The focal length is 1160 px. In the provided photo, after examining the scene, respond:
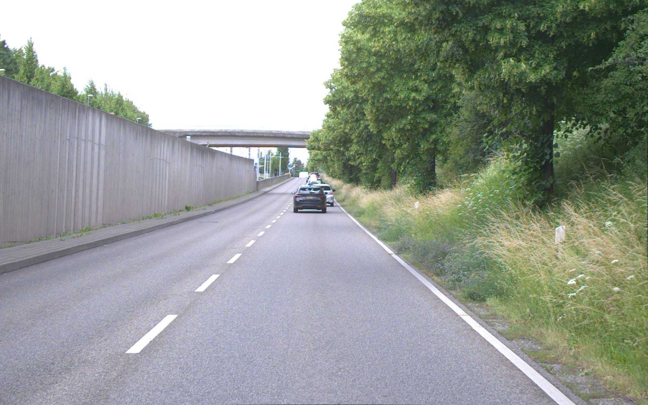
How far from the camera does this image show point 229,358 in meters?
10.2

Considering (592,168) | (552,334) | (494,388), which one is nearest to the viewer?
(494,388)

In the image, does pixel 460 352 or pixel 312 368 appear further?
pixel 460 352

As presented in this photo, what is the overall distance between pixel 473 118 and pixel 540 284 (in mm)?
21947

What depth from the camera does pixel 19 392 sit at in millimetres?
8534

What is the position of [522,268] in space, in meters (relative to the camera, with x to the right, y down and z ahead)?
(2.48, 0.86, 14.27)

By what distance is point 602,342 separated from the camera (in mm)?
10691

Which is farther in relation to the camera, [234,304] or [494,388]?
[234,304]

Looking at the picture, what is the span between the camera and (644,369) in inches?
366

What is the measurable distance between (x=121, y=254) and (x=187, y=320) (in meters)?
11.8

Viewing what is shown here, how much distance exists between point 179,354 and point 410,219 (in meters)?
22.1

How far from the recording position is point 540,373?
31.7 feet

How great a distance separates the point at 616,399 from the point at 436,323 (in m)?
4.63

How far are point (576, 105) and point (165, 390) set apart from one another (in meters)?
14.0

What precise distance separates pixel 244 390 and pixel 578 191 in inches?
558

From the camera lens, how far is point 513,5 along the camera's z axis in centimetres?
1843

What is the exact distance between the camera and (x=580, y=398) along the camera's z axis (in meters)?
8.64

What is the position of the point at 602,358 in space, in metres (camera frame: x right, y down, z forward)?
(2.43, 1.38, 10.02)

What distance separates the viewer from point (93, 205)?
3053 centimetres

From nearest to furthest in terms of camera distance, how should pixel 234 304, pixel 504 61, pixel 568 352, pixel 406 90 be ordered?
pixel 568 352 → pixel 234 304 → pixel 504 61 → pixel 406 90

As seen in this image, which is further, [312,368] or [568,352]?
[568,352]

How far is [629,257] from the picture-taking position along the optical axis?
10.8 m

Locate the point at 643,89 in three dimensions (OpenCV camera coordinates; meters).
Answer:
(4.89, -1.64, 17.58)
